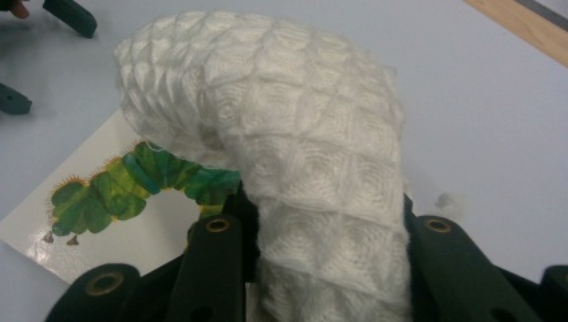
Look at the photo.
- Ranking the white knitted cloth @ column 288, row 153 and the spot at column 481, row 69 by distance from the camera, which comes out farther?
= spot at column 481, row 69
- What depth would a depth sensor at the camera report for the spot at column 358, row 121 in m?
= 0.072
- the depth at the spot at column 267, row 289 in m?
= 0.069
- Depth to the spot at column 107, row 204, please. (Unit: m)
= 0.170
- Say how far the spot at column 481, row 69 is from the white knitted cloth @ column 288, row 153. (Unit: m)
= 0.283
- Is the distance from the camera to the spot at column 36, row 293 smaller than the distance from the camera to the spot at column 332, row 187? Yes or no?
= No
